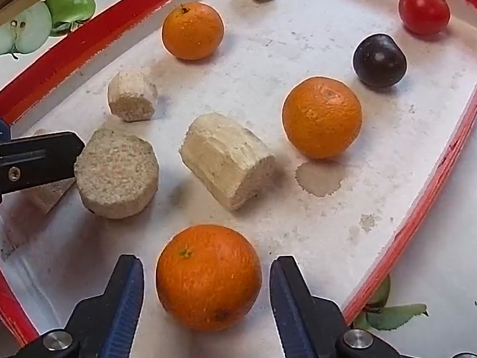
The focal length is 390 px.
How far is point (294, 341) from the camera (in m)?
0.083
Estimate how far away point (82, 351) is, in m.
0.073
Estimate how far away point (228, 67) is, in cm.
21.3
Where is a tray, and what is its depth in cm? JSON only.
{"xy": [346, 216], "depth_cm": 15.0}
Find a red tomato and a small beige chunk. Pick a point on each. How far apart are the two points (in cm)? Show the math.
Red tomato: pixel (424, 10), depth: about 18.5 cm
Small beige chunk: pixel (219, 150), depth: about 14.8 cm
Gap across the image: about 14.6 cm
Depth gap = 18.5 - 14.8 = 3.7 cm
Straight-line distance = sqrt(gap across the image^2 + depth gap^2) = sqrt(14.6^2 + 3.7^2) = 15.1 cm
